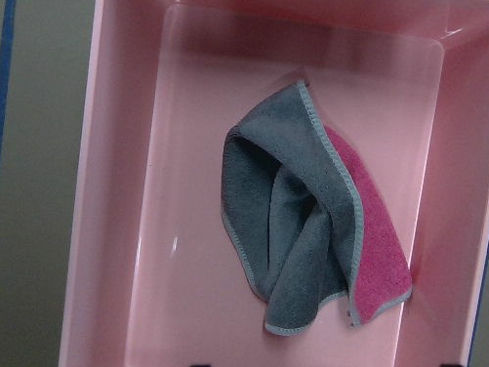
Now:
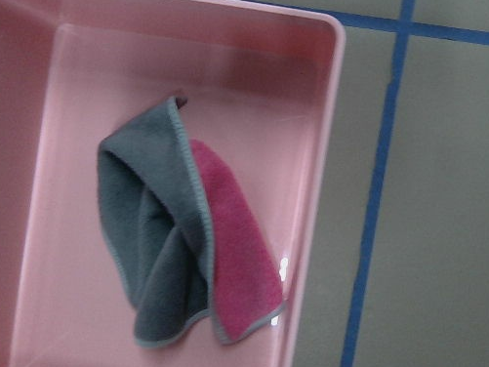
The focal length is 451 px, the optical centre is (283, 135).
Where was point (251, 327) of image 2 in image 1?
[379, 309]
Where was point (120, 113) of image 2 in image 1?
[238, 98]
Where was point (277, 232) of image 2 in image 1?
[400, 216]
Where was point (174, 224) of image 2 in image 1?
[318, 210]
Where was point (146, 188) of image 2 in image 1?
[283, 176]
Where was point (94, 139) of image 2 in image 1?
[209, 125]
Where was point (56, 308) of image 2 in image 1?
[172, 301]
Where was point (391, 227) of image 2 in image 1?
out of view
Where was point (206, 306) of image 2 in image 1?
[336, 293]
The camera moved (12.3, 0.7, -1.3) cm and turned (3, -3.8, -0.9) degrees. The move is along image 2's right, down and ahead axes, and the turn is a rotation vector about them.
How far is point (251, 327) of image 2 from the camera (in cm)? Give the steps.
Match in image 1: (379, 309)
Lens distortion: small
Corrected for the turn = (379, 309) rotated by (-3, 3.8, 0.9) degrees = (410, 342)
Parallax in x = 410 − 251 = 159 px
Pixels from centre = 410 − 283 = 127 px
Depth = (focal length × move right − pixels from centre × move ahead) ÷ parallax = (451 × 12.3 − 127 × (-1.3)) ÷ 159 = (5547.3 − (-165.1)) ÷ 159 = 5712.4 ÷ 159 = 35.9 cm
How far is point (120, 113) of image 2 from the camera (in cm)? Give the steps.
Match in image 1: (238, 98)
Lens distortion: small
Corrected for the turn = (238, 98) rotated by (-3, 3.8, 0.9) degrees = (269, 121)
Parallax in x = 269 − 120 = 149 px
Pixels from centre = 269 − 283 = -14 px
Depth = (focal length × move right − pixels from centre × move ahead) ÷ parallax = (451 × 12.3 − (-14) × (-1.3)) ÷ 149 = (5547.3 − 18.2) ÷ 149 = 5529.1 ÷ 149 = 37.1 cm
